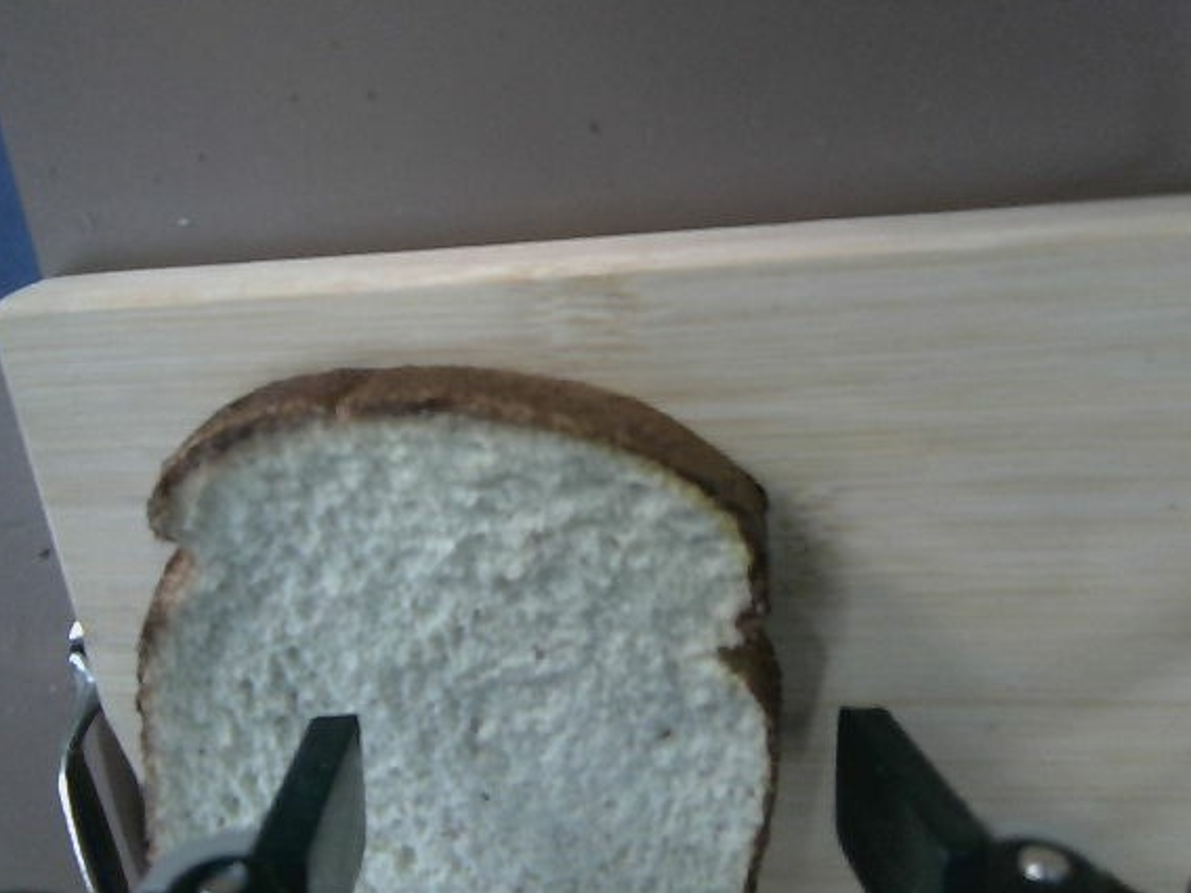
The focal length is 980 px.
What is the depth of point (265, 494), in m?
0.140
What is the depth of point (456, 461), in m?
0.132
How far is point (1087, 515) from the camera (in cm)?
13.7
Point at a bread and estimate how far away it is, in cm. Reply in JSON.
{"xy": [507, 566], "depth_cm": 13.6}
